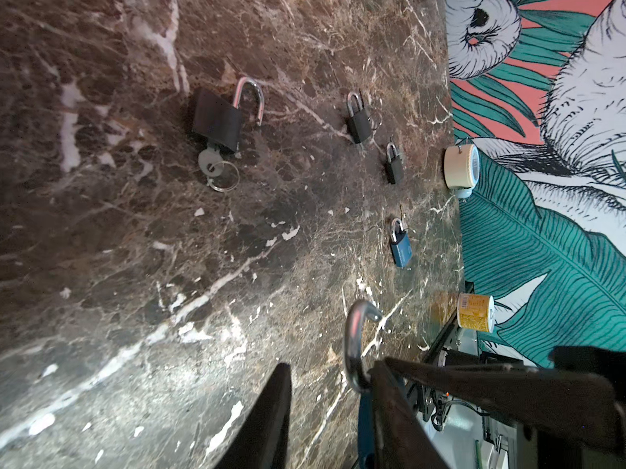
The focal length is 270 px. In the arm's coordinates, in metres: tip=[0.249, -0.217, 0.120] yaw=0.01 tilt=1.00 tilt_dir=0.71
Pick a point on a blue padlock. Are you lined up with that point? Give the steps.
Blue padlock: pixel (399, 238)
Spot straight below the gripper: (324, 377)
Error right in the image ≈ 0.278 m
Error up in the image ≈ 0.058 m
Image right, in the arm's axes = (cos(yaw), sin(yaw)) = (cos(0.01), sin(0.01)) = (1.000, 0.010)
Image up, in the arm's axes = (-sin(yaw), cos(yaw)) = (-0.010, 1.000)
Move = error right * image right + error up * image up = 0.278 * (1.000, 0.010) + 0.058 * (-0.010, 1.000) = (0.277, 0.061) m
Goal = tip + move = (0.249, -0.217) + (0.277, 0.061) = (0.526, -0.156) m
Distance to move = sqrt(0.277^2 + 0.061^2) = 0.284 m
Lined up (within 0.02 m)? 0.284 >= 0.02, so no
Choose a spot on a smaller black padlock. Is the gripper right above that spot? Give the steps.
Smaller black padlock: pixel (394, 167)
Spot straight below the gripper: (324, 377)
Error right in the image ≈ 0.256 m
Error up in the image ≈ 0.147 m
Image right, in the arm's axes = (cos(yaw), sin(yaw)) = (cos(0.01), sin(0.01)) = (1.000, 0.010)
Image up, in the arm's axes = (-sin(yaw), cos(yaw)) = (-0.010, 1.000)
Move = error right * image right + error up * image up = 0.256 * (1.000, 0.010) + 0.147 * (-0.010, 1.000) = (0.255, 0.150) m
Goal = tip + move = (0.249, -0.217) + (0.255, 0.150) = (0.504, -0.067) m
Distance to move = sqrt(0.255^2 + 0.150^2) = 0.296 m
Lined up (within 0.02 m)? 0.296 >= 0.02, so no
